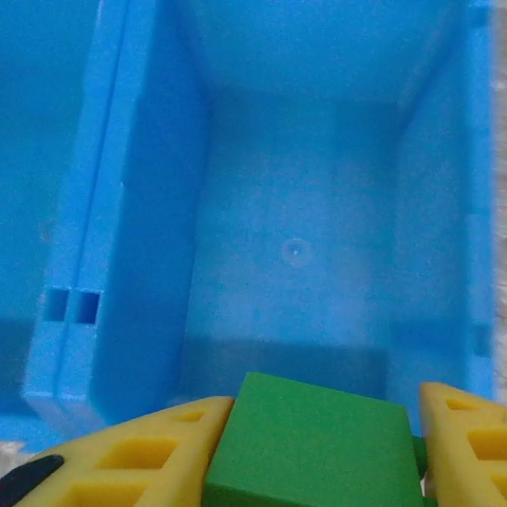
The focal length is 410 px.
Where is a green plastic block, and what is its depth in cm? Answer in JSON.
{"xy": [302, 444], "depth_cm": 7.2}
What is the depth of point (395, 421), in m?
0.07
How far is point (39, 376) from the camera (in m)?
0.14
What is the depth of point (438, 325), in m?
0.18
